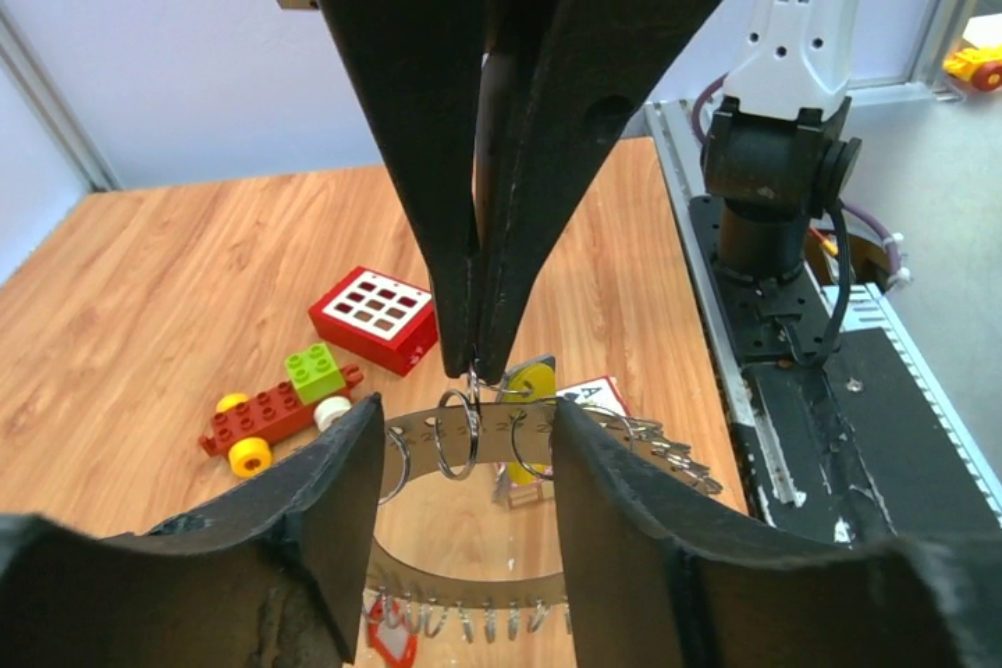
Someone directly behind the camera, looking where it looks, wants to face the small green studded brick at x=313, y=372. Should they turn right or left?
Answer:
left
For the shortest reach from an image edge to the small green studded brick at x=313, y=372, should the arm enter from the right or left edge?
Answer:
left
